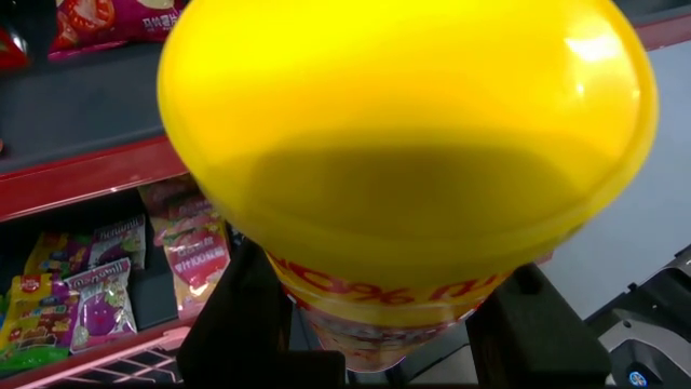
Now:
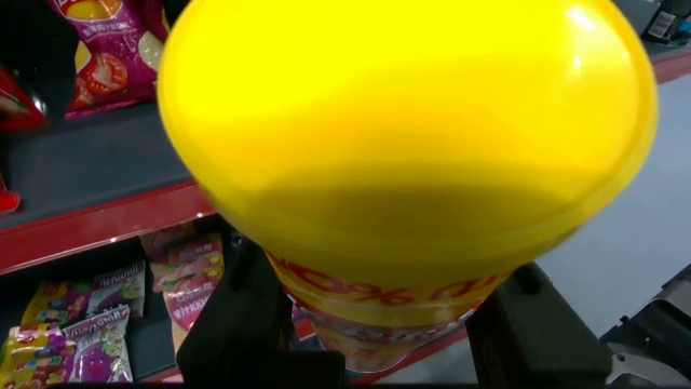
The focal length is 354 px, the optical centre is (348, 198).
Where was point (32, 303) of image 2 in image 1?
[34, 253]
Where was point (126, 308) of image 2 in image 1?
[127, 261]
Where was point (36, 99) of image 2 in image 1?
[15, 36]
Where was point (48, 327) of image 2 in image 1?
[50, 278]
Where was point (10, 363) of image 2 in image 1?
[15, 311]
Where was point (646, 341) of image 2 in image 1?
[653, 308]
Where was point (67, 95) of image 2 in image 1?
[49, 31]
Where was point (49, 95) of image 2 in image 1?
[28, 31]
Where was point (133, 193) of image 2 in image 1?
[125, 142]
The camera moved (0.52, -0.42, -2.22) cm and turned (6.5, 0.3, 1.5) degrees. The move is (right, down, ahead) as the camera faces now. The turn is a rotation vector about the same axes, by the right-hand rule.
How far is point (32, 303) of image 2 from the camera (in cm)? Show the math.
Same point in image 1: (34, 253)
Lens distortion: small
Without the rotation = (34, 253) rotated by (-6.5, -0.3, -1.5) degrees = (25, 304)
Parallax in x = 25 − 32 = -7 px, too small to triangulate
Depth by eye ≈ 68.5 cm
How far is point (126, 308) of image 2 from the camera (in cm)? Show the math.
Same point in image 1: (127, 261)
Lens distortion: small
Without the rotation = (127, 261) rotated by (-6.5, -0.3, -1.5) degrees = (120, 310)
Parallax in x = 120 − 126 = -6 px, too small to triangulate
Depth by eye ≈ 65.7 cm
